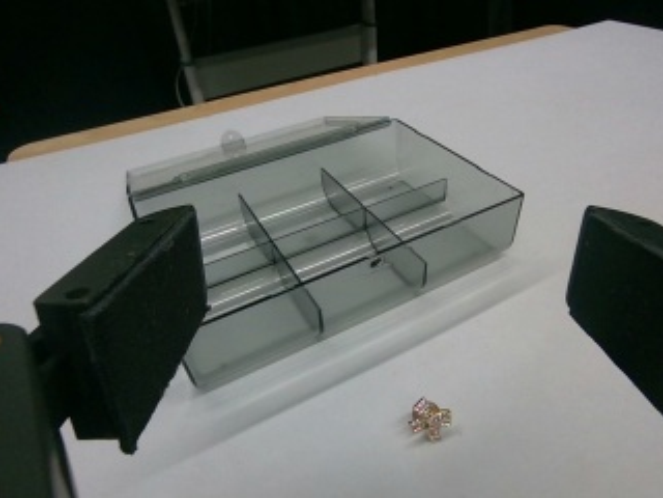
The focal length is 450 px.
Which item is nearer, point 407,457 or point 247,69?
point 407,457

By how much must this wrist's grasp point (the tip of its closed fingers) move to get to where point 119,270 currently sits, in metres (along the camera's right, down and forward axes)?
(-0.049, 0.001, -0.038)

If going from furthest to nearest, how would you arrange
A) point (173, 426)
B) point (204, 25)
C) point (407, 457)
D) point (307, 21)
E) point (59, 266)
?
point (307, 21), point (204, 25), point (59, 266), point (173, 426), point (407, 457)

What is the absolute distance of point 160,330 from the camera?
0.267 ft

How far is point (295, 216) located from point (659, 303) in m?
0.250

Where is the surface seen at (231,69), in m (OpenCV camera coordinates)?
(-0.385, -0.692, 1.755)

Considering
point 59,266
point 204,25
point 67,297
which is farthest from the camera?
point 204,25

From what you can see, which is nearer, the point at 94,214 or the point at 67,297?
the point at 67,297

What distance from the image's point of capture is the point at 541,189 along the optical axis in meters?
0.314

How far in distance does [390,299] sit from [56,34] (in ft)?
5.937

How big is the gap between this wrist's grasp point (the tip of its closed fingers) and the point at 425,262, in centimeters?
11.9

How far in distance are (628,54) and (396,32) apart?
151.2cm

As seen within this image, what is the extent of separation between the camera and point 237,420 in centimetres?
19.6

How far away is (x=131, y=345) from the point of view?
0.073m

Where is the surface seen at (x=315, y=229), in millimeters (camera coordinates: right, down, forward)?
(-9, -11, 260)

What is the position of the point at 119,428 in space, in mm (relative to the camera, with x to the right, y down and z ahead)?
(-33, 28, 71)

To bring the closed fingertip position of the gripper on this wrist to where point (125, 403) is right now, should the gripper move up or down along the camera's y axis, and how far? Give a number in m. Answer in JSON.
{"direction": "down", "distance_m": 0.022}

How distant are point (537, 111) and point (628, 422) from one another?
0.332 meters

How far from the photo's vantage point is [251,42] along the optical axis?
1.797 m

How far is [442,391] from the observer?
19.6 cm

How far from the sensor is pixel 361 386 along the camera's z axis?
20.2 cm

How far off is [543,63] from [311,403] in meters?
0.521

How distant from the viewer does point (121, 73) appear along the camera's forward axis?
169.2 centimetres

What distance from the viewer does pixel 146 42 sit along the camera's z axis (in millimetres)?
1666

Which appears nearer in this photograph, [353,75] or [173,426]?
[173,426]

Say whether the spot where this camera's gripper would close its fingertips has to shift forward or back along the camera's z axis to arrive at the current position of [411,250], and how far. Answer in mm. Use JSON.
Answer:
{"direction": "forward", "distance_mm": 101}

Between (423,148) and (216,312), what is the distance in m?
0.167
